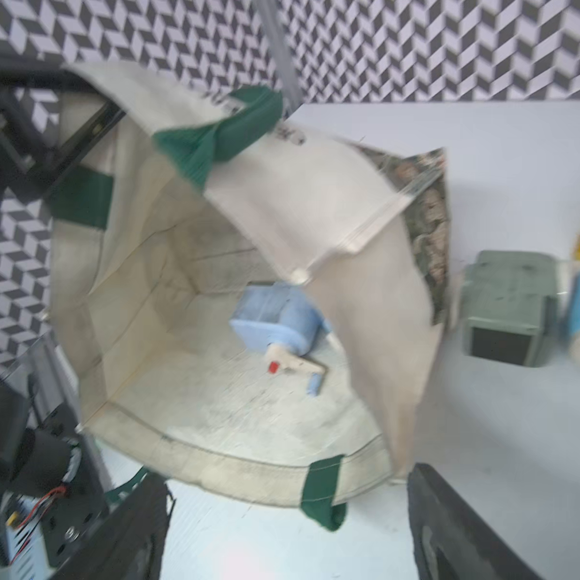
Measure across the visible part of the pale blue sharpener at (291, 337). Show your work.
True size ≈ 10.8 cm
Edge pixels: (245, 288), (325, 373)
Size in pixels = √((325 - 245)² + (373 - 288)²) = 117 px
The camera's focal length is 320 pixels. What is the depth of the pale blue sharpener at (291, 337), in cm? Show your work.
Distance = focal length × true size / size in pixels = 320 × 10.8 / 117 = 29.5 cm
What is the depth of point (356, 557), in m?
0.23
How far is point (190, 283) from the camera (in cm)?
40.5
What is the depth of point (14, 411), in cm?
31.8
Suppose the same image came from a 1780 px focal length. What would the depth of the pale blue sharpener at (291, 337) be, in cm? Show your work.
Distance = focal length × true size / size in pixels = 1780 × 10.8 / 117 = 164.3 cm
